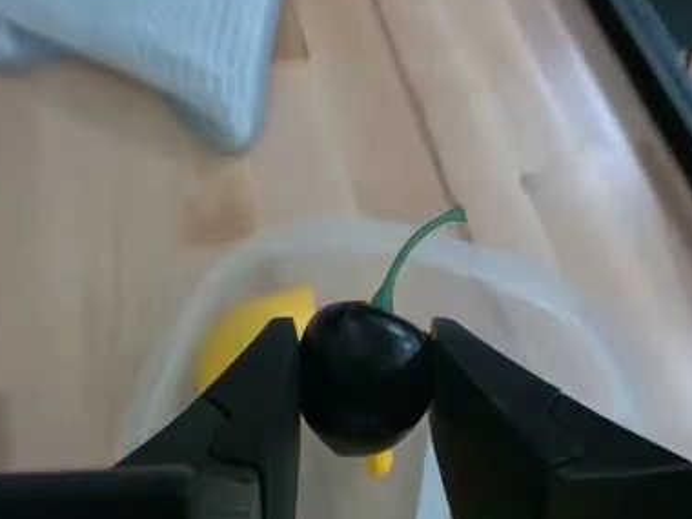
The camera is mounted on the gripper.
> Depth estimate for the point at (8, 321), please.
22.2 centimeters
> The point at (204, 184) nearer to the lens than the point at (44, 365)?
no
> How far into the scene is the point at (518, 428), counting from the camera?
7.0 centimeters
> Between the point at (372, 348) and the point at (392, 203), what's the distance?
19.1 centimeters
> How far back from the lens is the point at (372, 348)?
9.4 centimeters
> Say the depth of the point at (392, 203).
28.0 centimeters
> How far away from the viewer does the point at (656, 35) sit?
34.8 centimeters
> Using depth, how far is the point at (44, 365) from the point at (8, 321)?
2.3 centimeters
